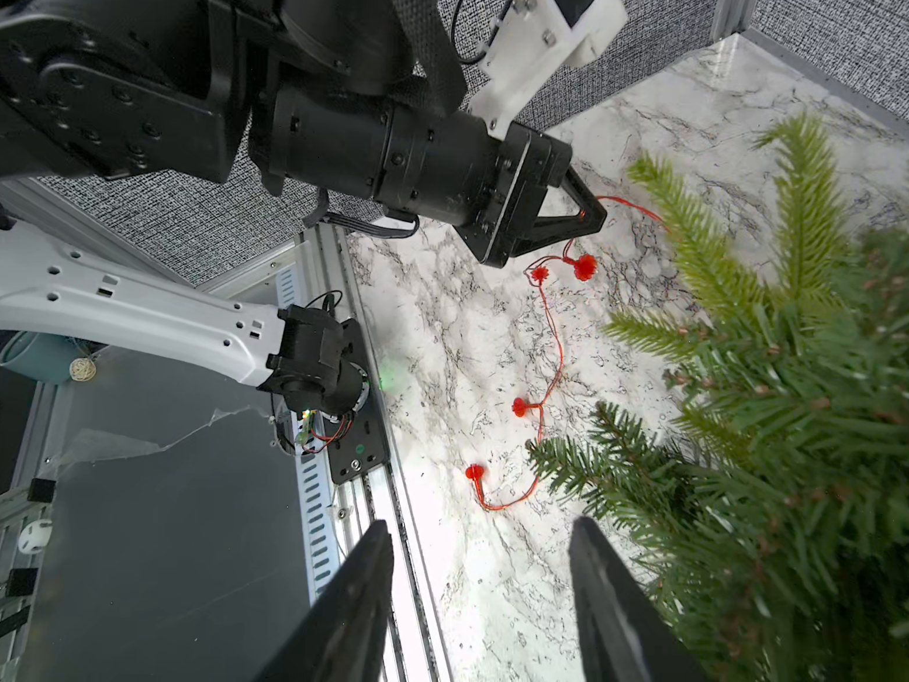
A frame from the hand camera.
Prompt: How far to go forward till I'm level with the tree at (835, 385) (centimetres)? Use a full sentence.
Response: Projected onto the approach axis, the distance from the fingertips to the tree at (835, 385) comes to 4.0cm.

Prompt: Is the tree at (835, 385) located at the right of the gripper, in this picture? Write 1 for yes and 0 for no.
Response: 1

